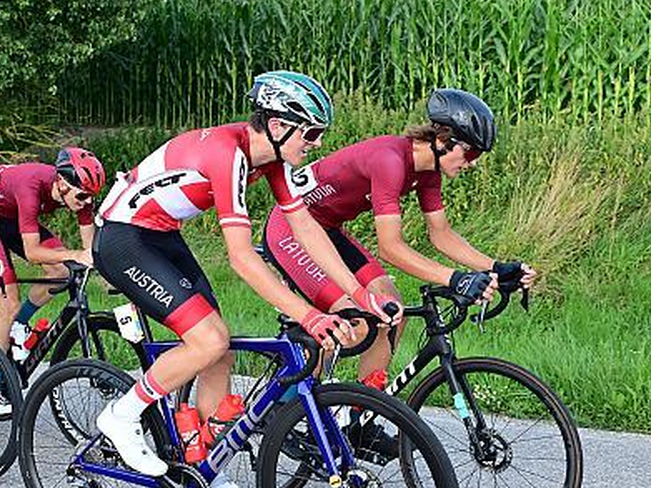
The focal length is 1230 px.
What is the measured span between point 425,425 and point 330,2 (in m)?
13.7

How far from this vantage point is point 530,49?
15746 mm

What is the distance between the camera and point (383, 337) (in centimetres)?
615

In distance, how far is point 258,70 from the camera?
18.3 m

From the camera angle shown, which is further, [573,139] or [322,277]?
[573,139]

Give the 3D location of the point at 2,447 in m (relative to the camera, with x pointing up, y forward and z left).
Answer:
(-1.14, 6.85, 1.81)

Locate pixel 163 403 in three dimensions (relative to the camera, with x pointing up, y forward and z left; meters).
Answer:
(-0.67, 5.16, 0.68)

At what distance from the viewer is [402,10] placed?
16.7 metres

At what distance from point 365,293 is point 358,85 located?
485 inches

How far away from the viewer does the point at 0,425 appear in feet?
23.9

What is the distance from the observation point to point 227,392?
5.34 m

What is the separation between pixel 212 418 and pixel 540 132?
9.87 m

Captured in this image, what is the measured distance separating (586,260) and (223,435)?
7506 mm

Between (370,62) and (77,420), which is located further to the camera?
(370,62)

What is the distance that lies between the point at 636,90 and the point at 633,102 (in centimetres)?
14

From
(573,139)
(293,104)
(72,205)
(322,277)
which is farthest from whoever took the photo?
(573,139)

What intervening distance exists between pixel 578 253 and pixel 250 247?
777 cm

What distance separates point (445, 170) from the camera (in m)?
5.96

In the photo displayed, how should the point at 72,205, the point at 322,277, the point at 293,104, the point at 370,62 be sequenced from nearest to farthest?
the point at 293,104
the point at 322,277
the point at 72,205
the point at 370,62

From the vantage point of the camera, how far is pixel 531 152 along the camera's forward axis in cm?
1367

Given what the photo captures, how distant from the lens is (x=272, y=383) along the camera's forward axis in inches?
193

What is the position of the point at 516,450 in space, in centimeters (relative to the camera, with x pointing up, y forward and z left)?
(-96, 574, -89)

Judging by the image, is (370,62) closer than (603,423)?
No
